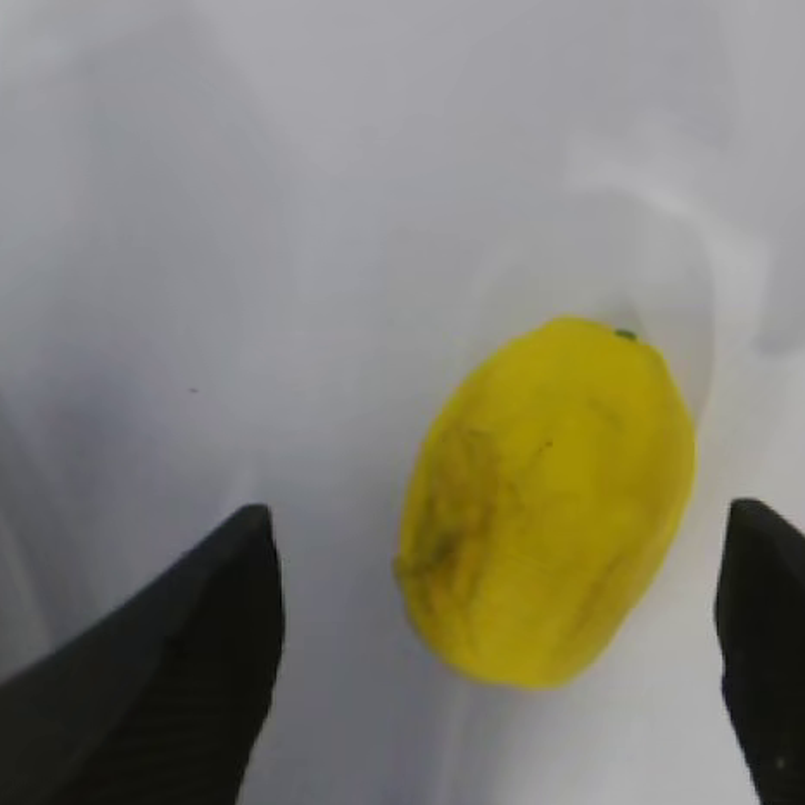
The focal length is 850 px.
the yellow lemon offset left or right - 1 centimetre right
